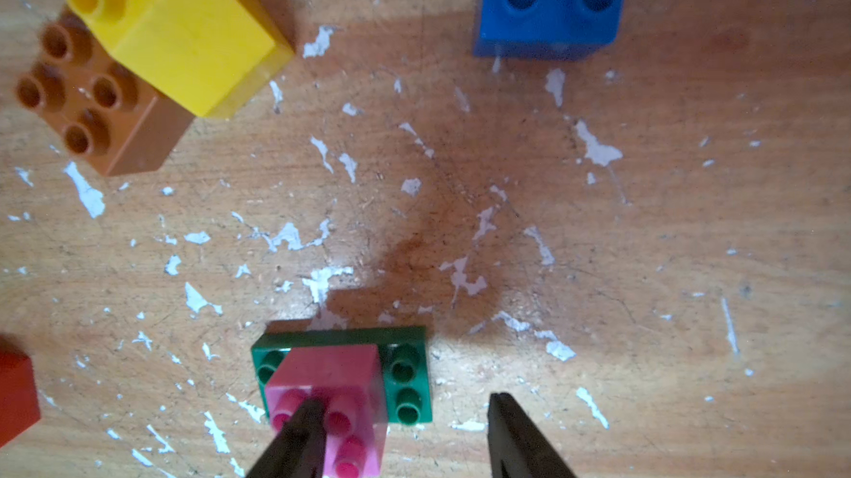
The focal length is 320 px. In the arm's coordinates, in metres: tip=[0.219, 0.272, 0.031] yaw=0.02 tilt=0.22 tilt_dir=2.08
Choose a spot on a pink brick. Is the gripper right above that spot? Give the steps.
Pink brick: at (327, 372)
Where the gripper would land: (411, 383)
Gap right in the picture ≈ -0.024 m
Gap up in the picture ≈ 0.010 m
Picture right, in the arm's axes = (cos(yaw), sin(yaw)) = (cos(0.02), sin(0.02)) = (1.000, 0.020)
Picture up, in the arm's axes = (-sin(yaw), cos(yaw)) = (-0.020, 1.000)
Move = gap right × picture right + gap up × picture up = -0.024 × (1.000, 0.020) + 0.010 × (-0.020, 1.000) = (-0.024, 0.010) m
Target = tip + move = (0.219, 0.272) + (-0.024, 0.010) = (0.195, 0.282) m
Length of the move = √((-0.024)² + 0.010²) = 0.026 m
Lined up (within 0.02 m)? 0.026 ≥ 0.02, so no
